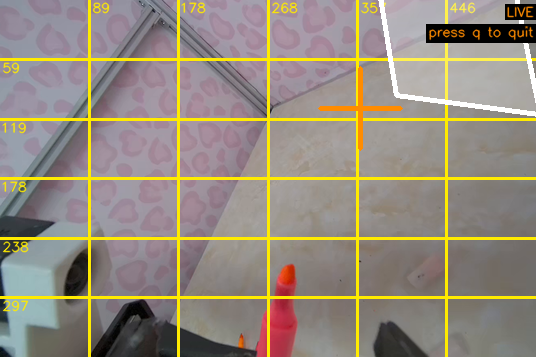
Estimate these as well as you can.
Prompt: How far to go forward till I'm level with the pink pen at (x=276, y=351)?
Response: 11 millimeters

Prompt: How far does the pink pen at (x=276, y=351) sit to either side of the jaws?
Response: right: 6 millimeters

